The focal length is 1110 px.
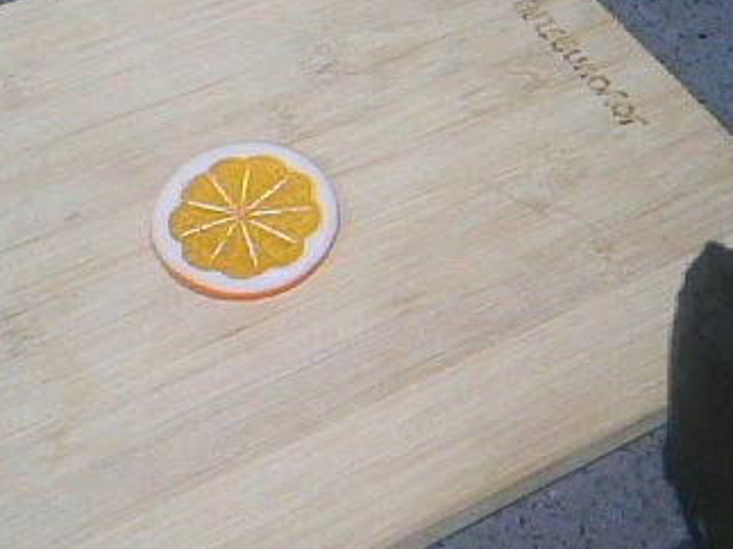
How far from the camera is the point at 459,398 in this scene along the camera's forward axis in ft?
1.032

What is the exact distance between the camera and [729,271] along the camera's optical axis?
0.331 ft

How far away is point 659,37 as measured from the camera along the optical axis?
41.3 cm

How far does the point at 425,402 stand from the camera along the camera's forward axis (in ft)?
1.028

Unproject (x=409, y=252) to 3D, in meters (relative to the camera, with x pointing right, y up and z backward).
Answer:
(0.013, 0.007, -0.341)

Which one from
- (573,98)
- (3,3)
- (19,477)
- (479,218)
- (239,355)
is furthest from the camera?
(3,3)

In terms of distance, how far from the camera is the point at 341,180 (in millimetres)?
356

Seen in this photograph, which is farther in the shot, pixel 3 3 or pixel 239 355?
pixel 3 3

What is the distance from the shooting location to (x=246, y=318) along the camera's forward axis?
0.326 meters

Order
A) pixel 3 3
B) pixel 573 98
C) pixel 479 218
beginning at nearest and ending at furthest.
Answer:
pixel 479 218 < pixel 573 98 < pixel 3 3

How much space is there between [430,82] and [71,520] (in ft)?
0.602

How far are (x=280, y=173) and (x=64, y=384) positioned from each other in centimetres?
9.3

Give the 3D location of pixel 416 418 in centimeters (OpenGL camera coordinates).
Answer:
(1.3, -3.9, -31.1)

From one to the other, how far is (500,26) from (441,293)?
0.118 meters

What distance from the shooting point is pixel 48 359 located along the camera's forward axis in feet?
1.042

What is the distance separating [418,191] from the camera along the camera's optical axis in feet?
1.162

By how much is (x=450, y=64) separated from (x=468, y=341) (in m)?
0.111

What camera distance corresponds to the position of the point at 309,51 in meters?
0.390

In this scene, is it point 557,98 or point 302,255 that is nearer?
point 302,255

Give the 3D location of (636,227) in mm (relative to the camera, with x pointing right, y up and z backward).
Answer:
(83, 15, -346)

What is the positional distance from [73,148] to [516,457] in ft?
0.564

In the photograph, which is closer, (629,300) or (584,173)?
(629,300)

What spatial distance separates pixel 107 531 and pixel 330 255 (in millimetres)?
101
